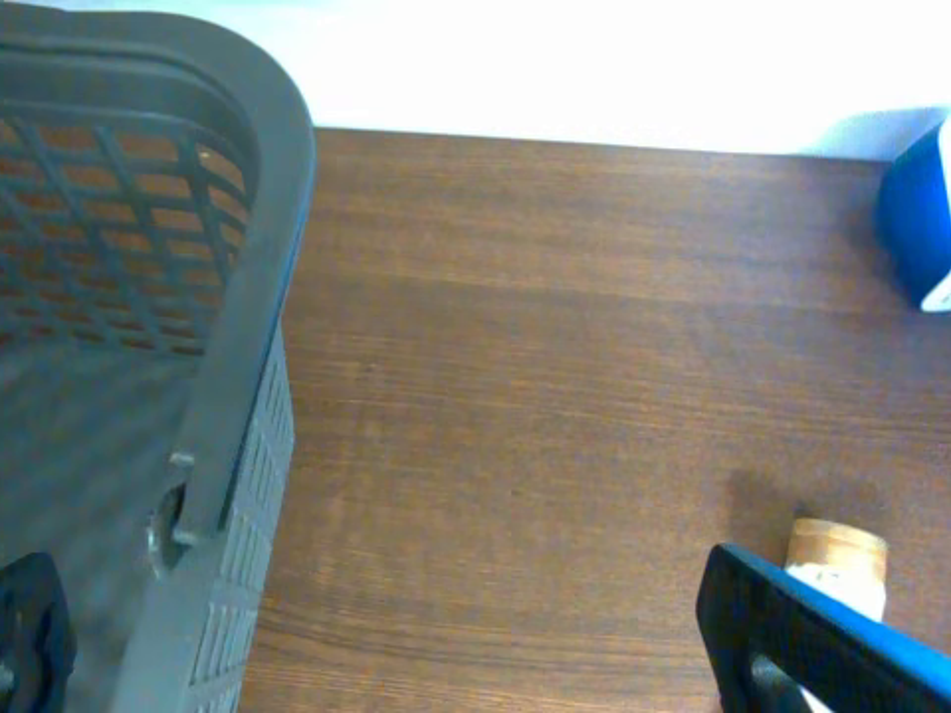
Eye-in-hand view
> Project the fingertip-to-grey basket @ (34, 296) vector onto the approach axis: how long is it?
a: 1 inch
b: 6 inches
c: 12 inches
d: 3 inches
c
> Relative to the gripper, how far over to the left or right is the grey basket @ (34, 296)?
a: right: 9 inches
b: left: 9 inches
b
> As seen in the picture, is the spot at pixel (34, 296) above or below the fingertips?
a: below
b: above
b
